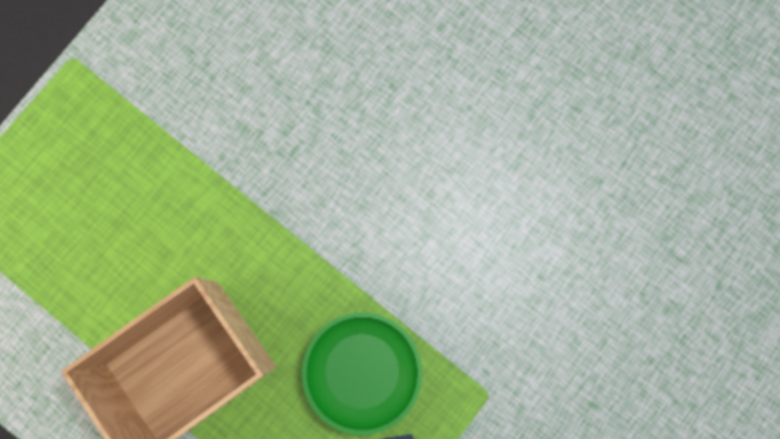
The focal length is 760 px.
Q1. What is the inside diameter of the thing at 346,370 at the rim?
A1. 0.111 m

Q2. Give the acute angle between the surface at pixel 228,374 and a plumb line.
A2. 90 deg

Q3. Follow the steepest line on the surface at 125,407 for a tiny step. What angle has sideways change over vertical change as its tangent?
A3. 1 deg

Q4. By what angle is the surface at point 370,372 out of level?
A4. 0 deg

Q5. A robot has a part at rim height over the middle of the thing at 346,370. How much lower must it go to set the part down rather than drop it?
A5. 0.025 m

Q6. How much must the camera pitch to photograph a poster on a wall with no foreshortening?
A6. 82 deg

